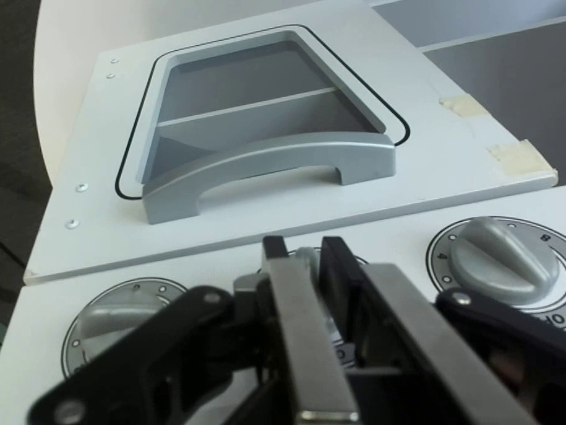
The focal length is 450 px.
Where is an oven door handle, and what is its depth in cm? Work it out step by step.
Pixel: (268, 159)
Endpoints: (143, 195), (392, 144)
Apparent span = √((392 - 143)² + (195 - 144)²) = 254 px
True span ≈ 11.9 cm
Distance = focal length · true span / apparent span = 450 · 11.9 / 254 = 21.1 cm
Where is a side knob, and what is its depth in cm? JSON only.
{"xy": [114, 316], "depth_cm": 17.1}
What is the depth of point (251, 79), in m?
0.401
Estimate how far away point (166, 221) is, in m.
0.225
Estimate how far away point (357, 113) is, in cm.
28.4
